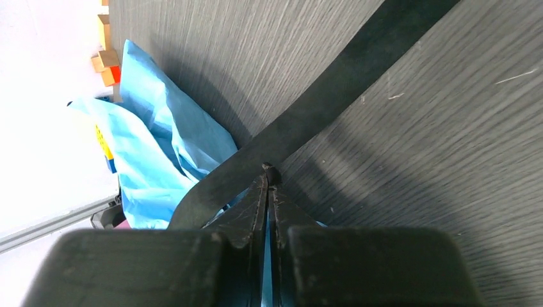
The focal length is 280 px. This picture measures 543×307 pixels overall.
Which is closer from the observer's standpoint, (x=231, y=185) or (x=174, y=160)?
(x=231, y=185)

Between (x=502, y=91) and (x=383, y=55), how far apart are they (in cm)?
5.3

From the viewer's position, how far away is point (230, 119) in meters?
0.263

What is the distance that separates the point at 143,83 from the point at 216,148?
3.93 inches

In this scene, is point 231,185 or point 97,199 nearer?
point 231,185

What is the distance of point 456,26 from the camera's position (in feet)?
0.378

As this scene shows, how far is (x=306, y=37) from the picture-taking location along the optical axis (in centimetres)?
17.2

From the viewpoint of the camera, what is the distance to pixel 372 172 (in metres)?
0.169

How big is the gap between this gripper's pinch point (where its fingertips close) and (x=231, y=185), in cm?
4.2

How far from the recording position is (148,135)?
0.239 meters

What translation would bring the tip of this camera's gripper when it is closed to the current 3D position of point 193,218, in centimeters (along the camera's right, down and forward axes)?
(-5.0, 2.6, 3.6)

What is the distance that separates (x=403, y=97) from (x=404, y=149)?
28mm

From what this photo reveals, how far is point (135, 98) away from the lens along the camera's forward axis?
0.269m

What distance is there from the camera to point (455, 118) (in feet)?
0.416

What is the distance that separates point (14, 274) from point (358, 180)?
3.107 ft

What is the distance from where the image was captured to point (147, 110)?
0.860 feet

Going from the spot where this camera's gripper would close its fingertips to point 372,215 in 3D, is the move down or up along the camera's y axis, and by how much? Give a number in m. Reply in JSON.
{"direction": "down", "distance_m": 0.023}

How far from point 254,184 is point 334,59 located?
8.9 centimetres

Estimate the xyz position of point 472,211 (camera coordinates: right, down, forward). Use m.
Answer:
(0.098, 0.028, 0.134)

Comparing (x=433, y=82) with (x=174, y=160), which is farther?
(x=174, y=160)

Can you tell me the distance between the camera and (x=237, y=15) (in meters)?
0.209

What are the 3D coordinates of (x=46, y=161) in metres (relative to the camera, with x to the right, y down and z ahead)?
(-0.504, 0.016, 0.608)

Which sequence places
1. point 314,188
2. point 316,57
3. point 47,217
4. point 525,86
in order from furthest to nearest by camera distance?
1. point 47,217
2. point 314,188
3. point 316,57
4. point 525,86

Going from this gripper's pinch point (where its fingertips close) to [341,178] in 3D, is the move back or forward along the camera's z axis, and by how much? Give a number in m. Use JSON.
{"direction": "forward", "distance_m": 0.039}

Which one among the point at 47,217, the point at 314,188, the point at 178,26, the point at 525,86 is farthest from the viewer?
the point at 47,217

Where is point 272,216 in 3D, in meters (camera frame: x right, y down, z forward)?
(0.000, 0.021, 0.095)

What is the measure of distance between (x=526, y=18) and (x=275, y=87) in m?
0.140
